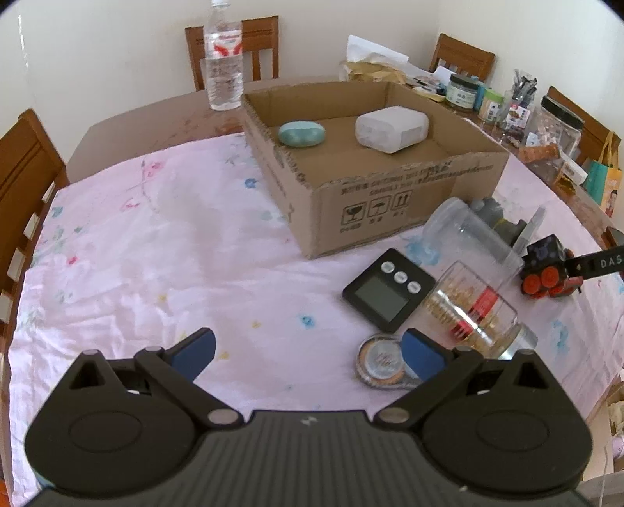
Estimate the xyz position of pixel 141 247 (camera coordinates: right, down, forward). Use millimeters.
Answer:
(-159, -14, 243)

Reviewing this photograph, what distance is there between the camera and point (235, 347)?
0.192m

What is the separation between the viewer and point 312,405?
17.1cm

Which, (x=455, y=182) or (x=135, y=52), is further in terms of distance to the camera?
(x=135, y=52)

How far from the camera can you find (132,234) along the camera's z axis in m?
0.254

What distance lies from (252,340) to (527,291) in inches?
9.93

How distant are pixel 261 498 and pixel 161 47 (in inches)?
52.83

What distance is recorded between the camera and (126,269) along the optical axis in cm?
22.7

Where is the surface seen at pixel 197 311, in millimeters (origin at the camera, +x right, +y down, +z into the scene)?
(-84, 37, 206)

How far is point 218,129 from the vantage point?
0.406 metres

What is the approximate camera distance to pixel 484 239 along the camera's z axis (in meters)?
0.211

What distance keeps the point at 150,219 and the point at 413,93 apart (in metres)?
0.393

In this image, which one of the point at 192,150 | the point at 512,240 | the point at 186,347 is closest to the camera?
the point at 186,347

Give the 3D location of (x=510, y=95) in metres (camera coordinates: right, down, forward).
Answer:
(0.445, -0.368, 0.445)

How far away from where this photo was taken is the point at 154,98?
0.979 metres

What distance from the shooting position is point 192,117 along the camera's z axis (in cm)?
44.3

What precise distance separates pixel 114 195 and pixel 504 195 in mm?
512

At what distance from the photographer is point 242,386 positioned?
17.5 centimetres

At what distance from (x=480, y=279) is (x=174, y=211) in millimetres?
288

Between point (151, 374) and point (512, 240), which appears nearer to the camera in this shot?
point (151, 374)

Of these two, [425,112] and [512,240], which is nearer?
[512,240]

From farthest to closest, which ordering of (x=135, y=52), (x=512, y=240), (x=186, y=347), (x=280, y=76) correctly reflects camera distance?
(x=280, y=76) > (x=135, y=52) > (x=512, y=240) > (x=186, y=347)

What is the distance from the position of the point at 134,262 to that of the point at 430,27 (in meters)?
1.769
